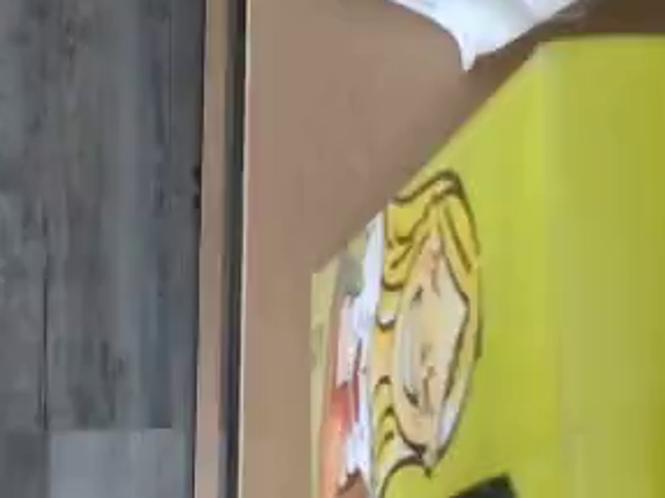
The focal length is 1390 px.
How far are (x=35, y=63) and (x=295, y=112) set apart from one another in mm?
771

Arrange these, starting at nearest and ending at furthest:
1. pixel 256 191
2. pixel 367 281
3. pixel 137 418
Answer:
pixel 367 281, pixel 256 191, pixel 137 418

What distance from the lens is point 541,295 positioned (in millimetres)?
131

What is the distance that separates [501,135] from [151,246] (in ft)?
2.848

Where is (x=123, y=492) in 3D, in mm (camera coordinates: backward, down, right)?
(-969, 167, -144)

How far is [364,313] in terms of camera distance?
0.217 metres

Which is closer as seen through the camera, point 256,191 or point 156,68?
point 256,191

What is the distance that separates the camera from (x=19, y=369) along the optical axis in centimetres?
97.5

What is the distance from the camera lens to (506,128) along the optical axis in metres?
0.145

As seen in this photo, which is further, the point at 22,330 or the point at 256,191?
the point at 22,330

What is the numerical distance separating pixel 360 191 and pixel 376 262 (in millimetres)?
75

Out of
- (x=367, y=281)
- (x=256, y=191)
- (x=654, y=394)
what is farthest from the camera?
(x=256, y=191)

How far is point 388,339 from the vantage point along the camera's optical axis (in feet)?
0.646

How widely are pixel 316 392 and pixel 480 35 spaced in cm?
7.8

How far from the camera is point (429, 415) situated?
17.0 cm

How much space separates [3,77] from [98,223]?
0.426ft

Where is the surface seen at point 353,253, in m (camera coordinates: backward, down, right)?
(-0.229, 0.001, 0.003)

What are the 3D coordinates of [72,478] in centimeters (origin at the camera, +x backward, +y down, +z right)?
(-96.6, 15.7, -17.8)

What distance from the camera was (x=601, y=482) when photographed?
0.404 ft

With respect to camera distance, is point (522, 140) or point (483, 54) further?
point (483, 54)

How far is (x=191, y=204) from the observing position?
101.0 cm

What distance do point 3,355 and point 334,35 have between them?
73.6cm

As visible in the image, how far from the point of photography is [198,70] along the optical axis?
103.0 centimetres
